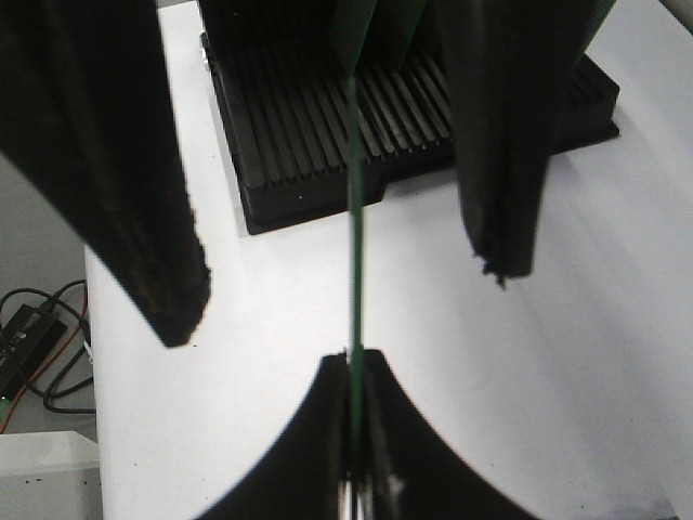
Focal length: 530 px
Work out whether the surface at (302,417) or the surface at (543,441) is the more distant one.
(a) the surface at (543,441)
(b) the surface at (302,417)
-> a
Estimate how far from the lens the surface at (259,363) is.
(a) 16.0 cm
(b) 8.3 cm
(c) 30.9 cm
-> c
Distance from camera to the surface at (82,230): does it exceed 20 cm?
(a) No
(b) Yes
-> a
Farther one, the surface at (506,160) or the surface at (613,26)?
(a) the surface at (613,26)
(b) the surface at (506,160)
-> a
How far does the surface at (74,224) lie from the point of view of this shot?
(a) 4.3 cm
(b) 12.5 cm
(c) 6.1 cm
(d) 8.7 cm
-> d
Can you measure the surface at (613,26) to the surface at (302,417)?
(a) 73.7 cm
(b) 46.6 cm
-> b
